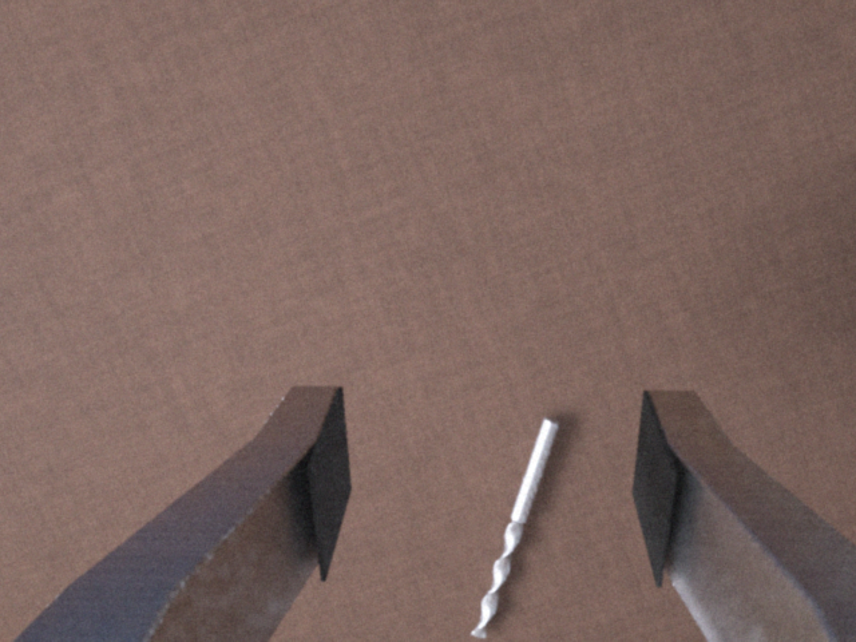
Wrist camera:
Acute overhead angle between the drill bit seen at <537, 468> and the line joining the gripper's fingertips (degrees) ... 73
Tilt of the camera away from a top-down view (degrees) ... 12
